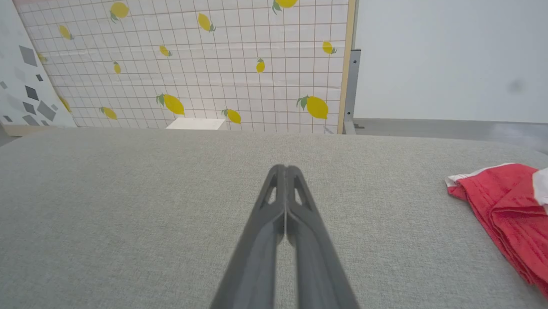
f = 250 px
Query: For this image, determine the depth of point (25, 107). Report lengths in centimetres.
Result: 122 centimetres.
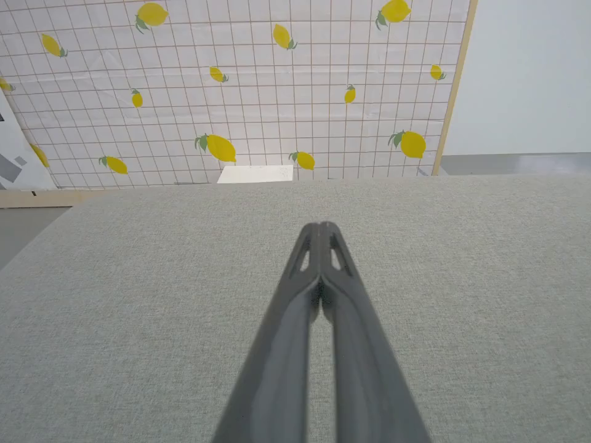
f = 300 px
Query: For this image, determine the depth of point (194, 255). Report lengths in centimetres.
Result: 31 centimetres.
